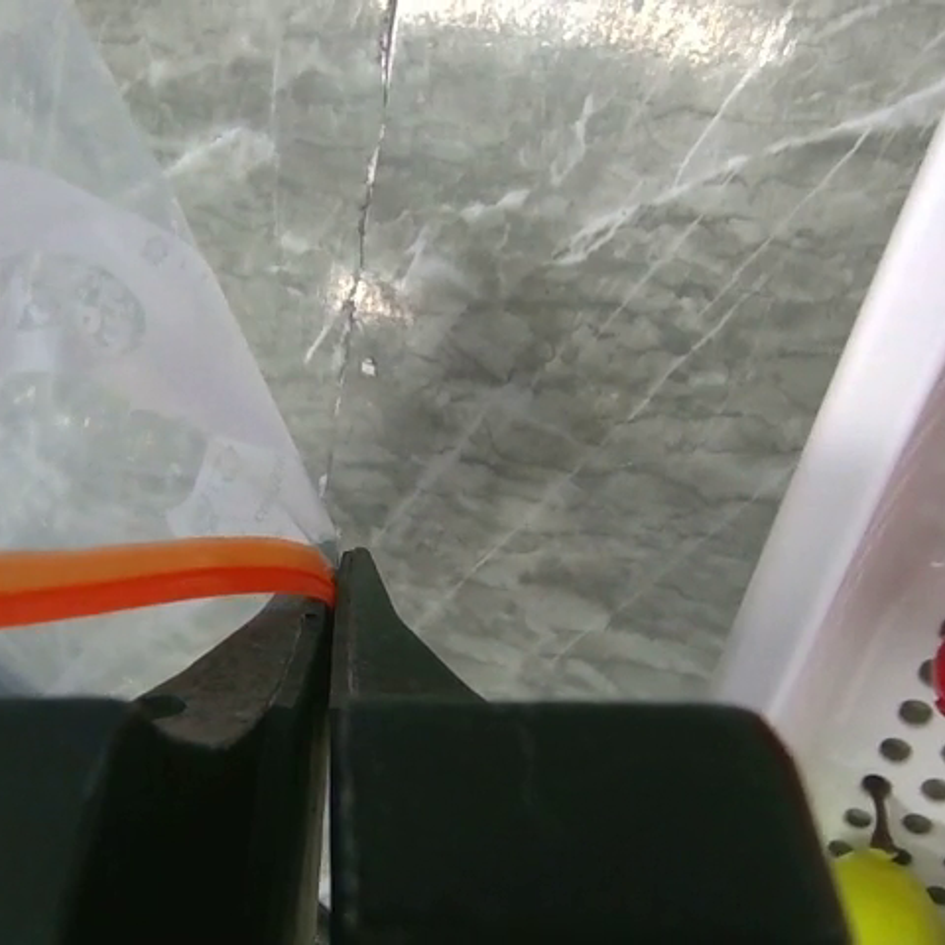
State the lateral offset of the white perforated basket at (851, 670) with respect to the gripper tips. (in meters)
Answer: right by 0.118 m
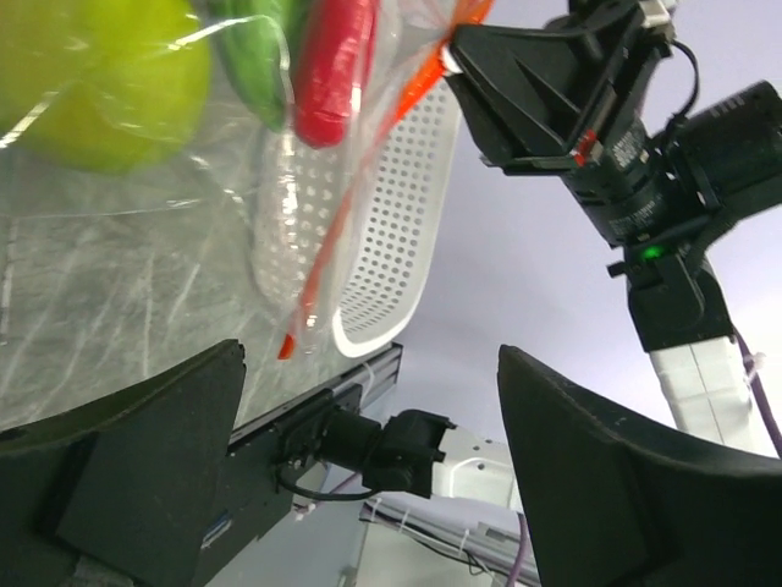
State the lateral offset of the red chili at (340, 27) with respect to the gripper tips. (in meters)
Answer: left by 0.013 m
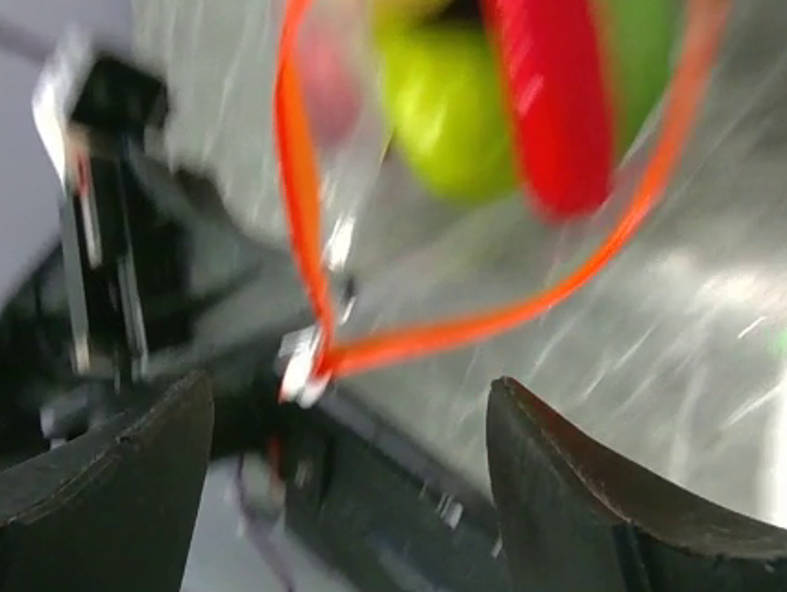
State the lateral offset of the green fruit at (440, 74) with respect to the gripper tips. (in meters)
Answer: right by 0.028 m
